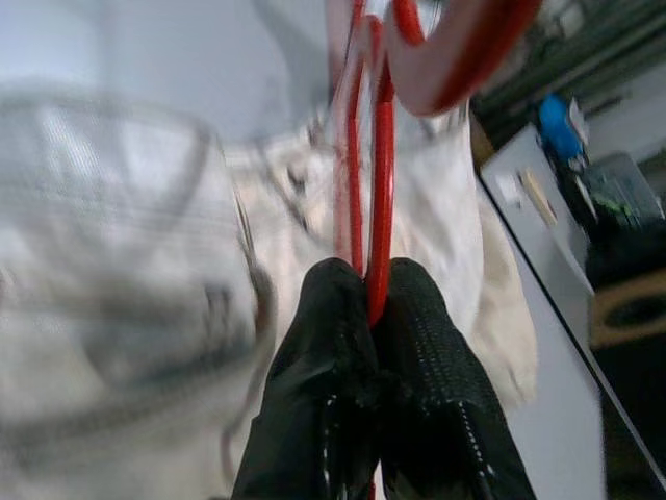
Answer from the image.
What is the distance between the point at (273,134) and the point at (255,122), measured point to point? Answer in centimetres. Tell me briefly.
Around 1.5 cm.
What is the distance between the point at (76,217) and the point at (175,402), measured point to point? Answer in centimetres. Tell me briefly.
Around 7.3 cm.
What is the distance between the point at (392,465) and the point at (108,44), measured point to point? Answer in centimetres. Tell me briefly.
Around 25.2 cm.
